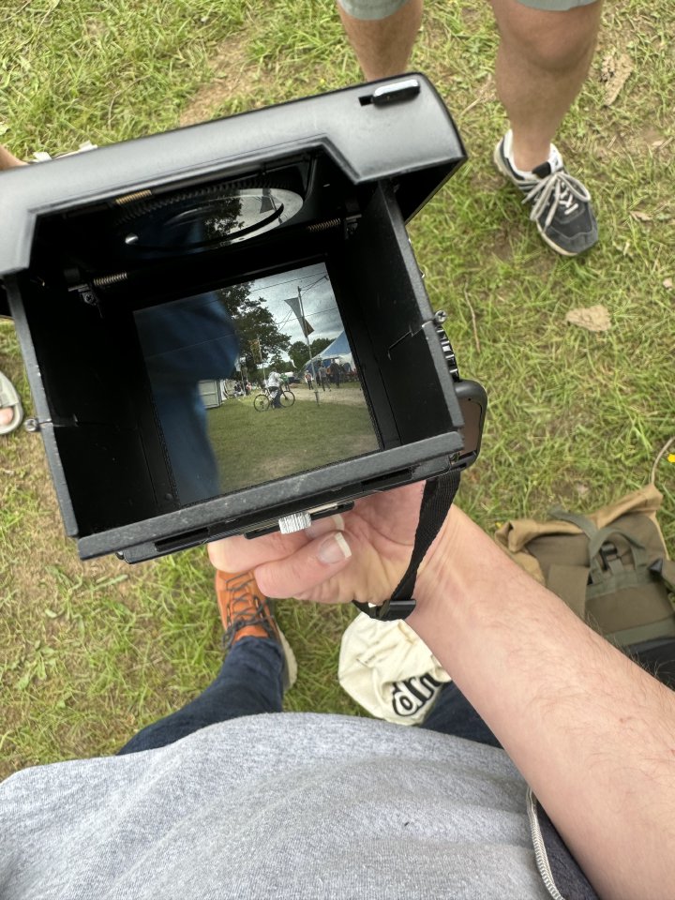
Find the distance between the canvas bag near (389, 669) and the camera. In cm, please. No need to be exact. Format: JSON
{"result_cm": 118}

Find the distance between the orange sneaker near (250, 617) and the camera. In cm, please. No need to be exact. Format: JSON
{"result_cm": 121}

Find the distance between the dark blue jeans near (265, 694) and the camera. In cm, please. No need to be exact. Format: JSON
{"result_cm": 112}

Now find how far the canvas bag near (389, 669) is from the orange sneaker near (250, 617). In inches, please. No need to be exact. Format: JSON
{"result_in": 9}

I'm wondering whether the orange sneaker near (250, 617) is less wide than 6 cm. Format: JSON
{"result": false}

